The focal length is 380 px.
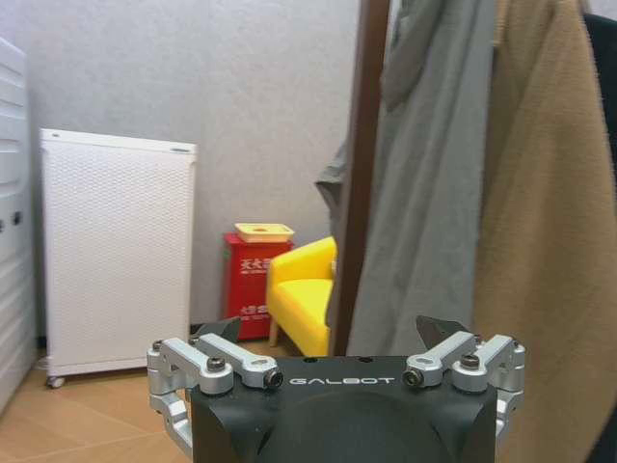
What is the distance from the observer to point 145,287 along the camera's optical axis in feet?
4.88

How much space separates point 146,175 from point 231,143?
0.66 meters

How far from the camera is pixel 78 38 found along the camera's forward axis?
1659mm

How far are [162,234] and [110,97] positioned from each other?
773mm

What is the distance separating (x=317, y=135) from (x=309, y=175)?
0.23 meters

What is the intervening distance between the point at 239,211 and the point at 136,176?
0.73m

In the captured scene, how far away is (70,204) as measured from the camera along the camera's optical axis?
1.33m

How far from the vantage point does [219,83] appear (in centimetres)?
193.3

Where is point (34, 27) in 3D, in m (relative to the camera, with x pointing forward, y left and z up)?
(1.590, 1.168, 0.885)

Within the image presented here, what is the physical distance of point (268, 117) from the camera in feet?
6.79

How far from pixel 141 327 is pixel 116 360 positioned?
163 millimetres

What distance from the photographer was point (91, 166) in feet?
4.36

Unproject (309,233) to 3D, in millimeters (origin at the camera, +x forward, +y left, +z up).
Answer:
(2253, 3, 17)

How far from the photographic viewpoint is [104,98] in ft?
5.73

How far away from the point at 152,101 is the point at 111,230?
76.5 centimetres

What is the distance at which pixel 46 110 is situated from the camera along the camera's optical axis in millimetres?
1664

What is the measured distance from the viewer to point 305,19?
2.04 m

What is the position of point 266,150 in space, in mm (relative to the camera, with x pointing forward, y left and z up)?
(2102, 243, 475)

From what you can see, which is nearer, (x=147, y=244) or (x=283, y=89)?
(x=147, y=244)
